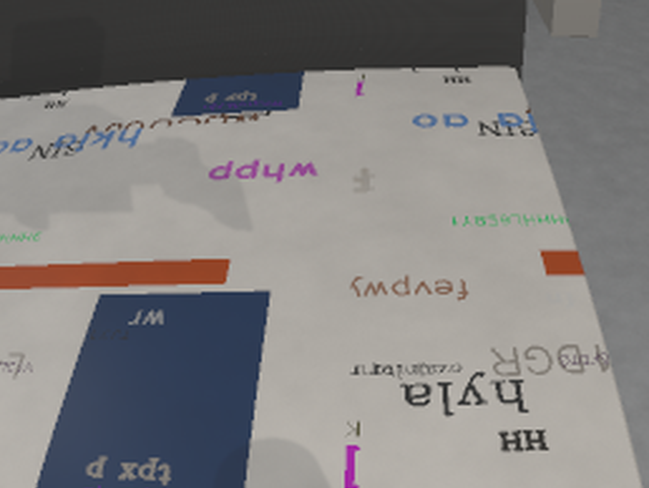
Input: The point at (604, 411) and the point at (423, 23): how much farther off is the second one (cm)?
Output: About 29.8 cm further away.
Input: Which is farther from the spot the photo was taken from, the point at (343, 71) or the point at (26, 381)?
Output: The point at (343, 71) is further away.
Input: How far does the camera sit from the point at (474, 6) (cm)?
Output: It's roughly 65.1 cm from the lens.
